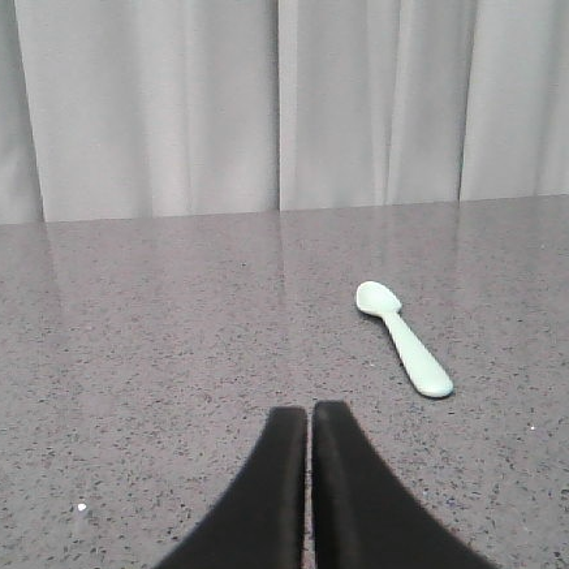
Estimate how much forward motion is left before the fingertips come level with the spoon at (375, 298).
Roughly 34.1 cm ahead of the tips.
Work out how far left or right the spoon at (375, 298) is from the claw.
My estimate is 5.9 cm right.
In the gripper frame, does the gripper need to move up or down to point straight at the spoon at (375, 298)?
You'd move down.
